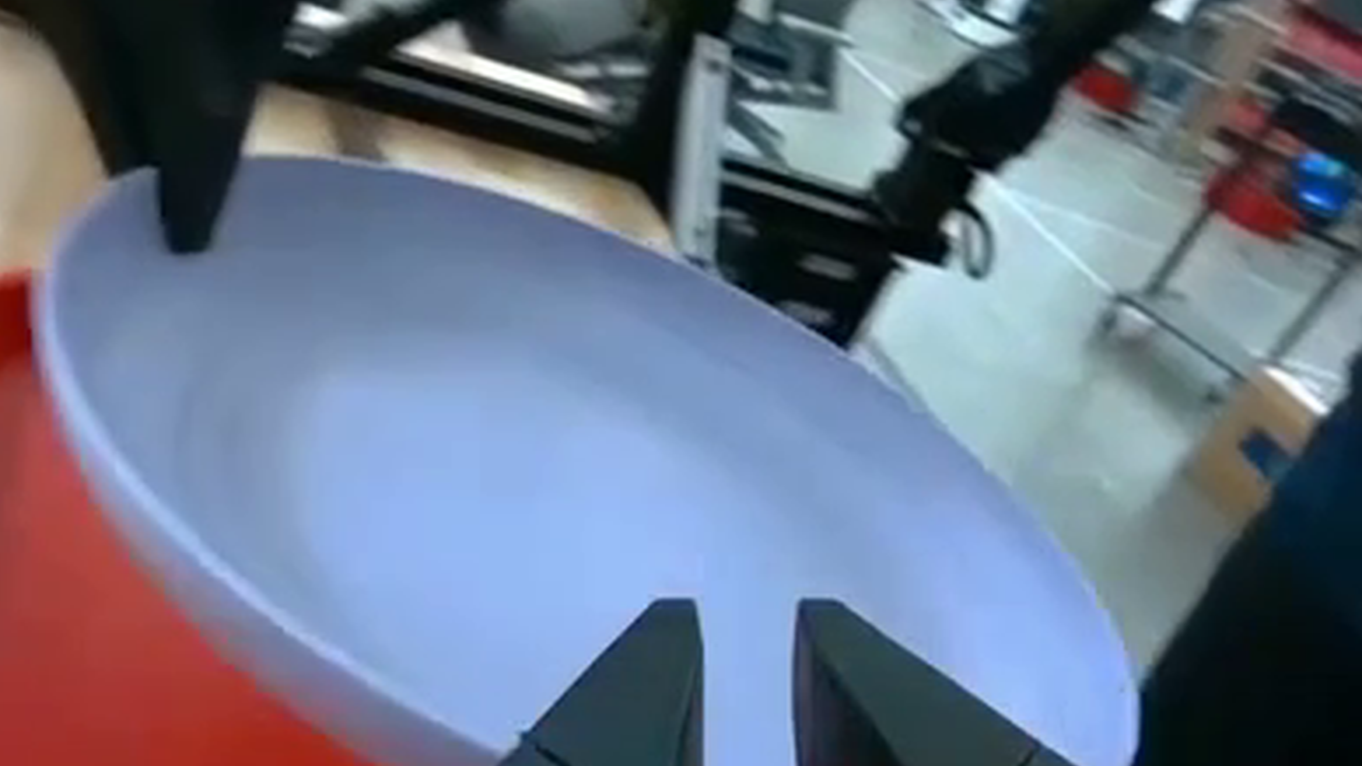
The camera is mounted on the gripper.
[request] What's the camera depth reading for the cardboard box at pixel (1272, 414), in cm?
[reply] 290.7
